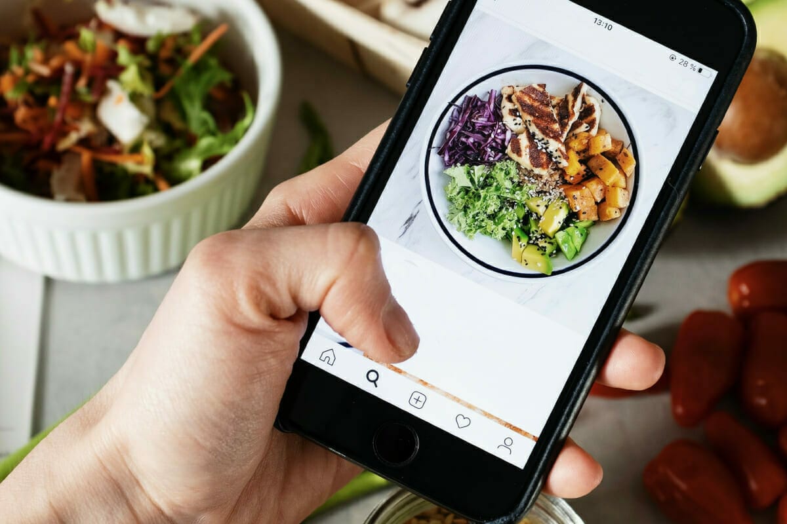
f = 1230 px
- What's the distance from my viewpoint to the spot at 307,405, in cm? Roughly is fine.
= 34
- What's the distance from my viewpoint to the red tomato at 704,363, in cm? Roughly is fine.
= 43
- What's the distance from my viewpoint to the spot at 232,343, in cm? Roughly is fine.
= 32
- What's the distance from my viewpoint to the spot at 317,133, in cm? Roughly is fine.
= 48
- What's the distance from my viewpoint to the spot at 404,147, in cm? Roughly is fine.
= 34
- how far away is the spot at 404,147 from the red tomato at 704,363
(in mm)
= 155
